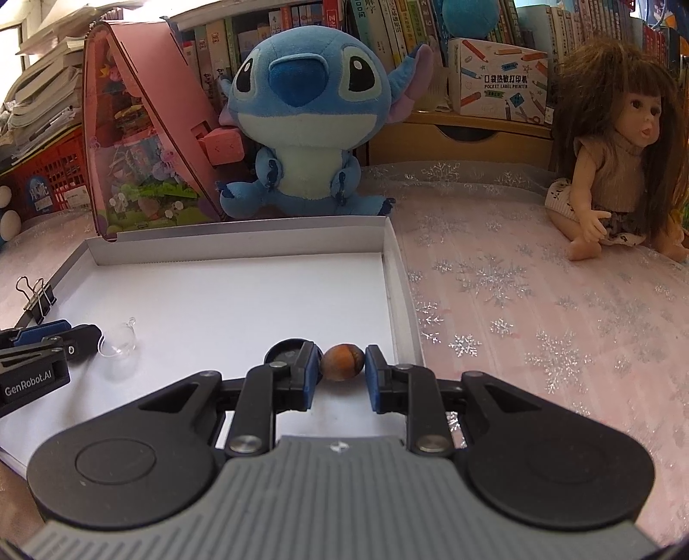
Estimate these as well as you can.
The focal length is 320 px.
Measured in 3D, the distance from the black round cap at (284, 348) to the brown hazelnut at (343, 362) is 0.05 m.
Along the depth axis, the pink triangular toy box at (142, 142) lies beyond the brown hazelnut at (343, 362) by 0.12 m.
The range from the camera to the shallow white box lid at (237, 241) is 0.25 m.
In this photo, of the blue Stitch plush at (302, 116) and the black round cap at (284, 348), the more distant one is the blue Stitch plush.
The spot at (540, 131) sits 0.30 m from the camera.
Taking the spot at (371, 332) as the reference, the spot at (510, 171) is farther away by 0.14 m.
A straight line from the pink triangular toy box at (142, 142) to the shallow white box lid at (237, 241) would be 0.16 m long.
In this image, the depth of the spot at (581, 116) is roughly 0.22 m.
